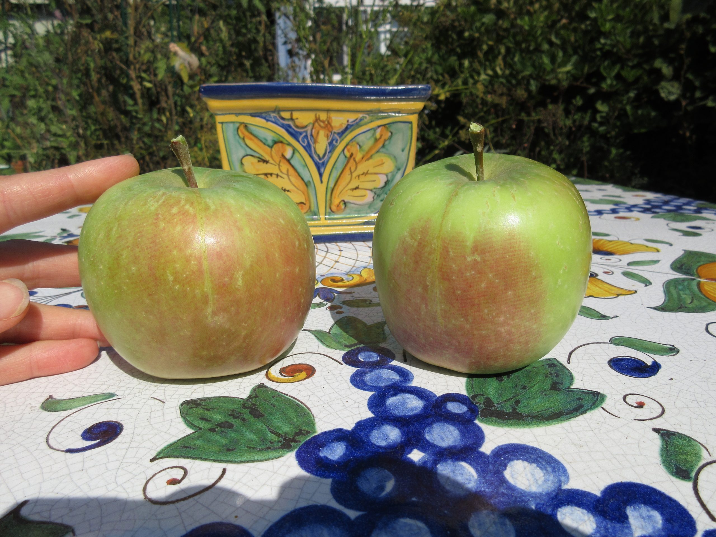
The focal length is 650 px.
Compare the depth of the apple at x=482, y=261 and the blue rim of planter; which is closer to the camera?
Answer:
The apple
Taking 70 centimeters as the threshold, is the yellow glazed pot beyond it from the camera? Return a boolean.
Answer:
False
Could you work out the distance between point x=13, y=183 and the blue rim of planter at x=315, y=91? A rough figure will do.
Answer:
18 centimeters
How far is the apple at x=482, y=261 from the yellow glazed pot at x=321, y=145? A rough figure will do.
Answer:
19 centimeters
For this photo, is point x=292, y=108 or point x=13, y=183 closer to the camera?
Answer:
Point x=13, y=183
What's the depth to point x=385, y=173? A rough figure will do.
Answer:
41 centimeters
Find the distance between point x=22, y=402 and the camera. A rough figure will do.
Answer:
25 centimeters
